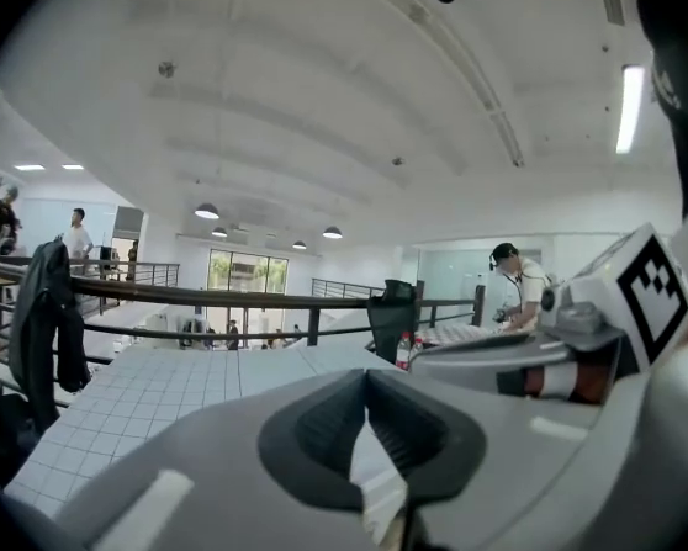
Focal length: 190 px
[request] Pixel 280,162 closer than 6.3 m to the lens?
[reply] Yes
[request] Would you say pixel 262,147 lies more than 1 m from where the camera is?
[reply] Yes
[request] Okay, pixel 455,131 versus pixel 274,137: which one's closer to the camera?
[reply] Going with pixel 455,131.
[request] Camera-to-pixel 435,131 range (m)? Roughly is fine.
[reply] Somewhere near 2.2 m.
